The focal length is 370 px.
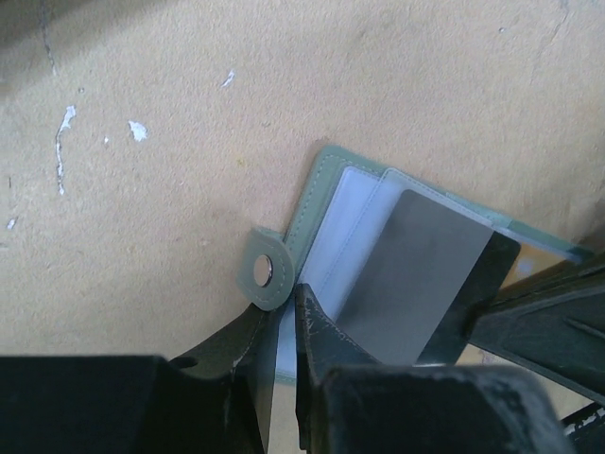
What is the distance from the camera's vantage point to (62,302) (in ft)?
0.44

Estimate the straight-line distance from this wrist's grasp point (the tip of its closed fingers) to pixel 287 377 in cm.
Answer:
4.5

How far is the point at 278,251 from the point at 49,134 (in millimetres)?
87

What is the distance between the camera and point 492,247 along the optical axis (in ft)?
0.56

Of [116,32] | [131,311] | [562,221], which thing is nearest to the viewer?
[116,32]

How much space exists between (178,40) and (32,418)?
4.95 inches

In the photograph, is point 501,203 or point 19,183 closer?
point 19,183

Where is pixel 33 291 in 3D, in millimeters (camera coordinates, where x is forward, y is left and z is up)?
(130, 98, -22)

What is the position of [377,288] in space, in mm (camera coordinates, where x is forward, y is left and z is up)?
(160, -31, -25)

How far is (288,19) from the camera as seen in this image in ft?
0.43

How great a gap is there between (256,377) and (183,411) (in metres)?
0.04

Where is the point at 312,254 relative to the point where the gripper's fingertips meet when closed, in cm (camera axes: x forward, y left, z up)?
(0.2, -1.0, 1.5)

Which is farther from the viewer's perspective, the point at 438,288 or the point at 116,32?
the point at 438,288

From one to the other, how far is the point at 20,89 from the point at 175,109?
0.05 metres

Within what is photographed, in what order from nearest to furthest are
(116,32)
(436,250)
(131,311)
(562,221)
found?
(116,32) → (131,311) → (436,250) → (562,221)

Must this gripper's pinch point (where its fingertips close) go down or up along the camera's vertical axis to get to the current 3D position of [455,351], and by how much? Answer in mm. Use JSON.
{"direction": "down", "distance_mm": 32}

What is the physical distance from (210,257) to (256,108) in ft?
0.20

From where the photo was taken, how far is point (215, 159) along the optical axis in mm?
136

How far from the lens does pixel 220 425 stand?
0.05m

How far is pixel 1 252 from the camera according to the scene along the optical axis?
125 mm

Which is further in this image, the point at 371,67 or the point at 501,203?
the point at 501,203

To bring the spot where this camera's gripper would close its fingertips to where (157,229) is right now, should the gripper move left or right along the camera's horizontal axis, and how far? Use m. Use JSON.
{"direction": "left", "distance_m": 0.048}

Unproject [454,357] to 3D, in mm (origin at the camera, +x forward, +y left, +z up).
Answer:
(171, -69, -59)

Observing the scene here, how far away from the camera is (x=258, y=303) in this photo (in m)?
0.12

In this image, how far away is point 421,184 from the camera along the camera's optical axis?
0.521ft

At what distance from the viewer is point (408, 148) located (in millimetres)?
155

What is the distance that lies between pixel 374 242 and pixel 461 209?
0.04m
